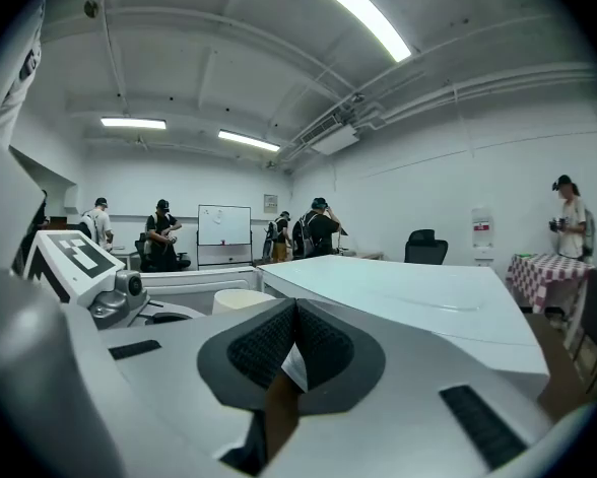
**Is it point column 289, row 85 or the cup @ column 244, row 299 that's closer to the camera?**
The cup @ column 244, row 299

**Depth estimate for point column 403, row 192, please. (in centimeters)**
212.4 centimeters

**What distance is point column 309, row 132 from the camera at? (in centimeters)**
256.5 centimeters

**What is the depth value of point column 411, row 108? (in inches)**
56.6 inches

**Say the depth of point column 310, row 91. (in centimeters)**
195.1 centimeters

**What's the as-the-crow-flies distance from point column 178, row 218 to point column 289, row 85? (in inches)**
143.4 inches

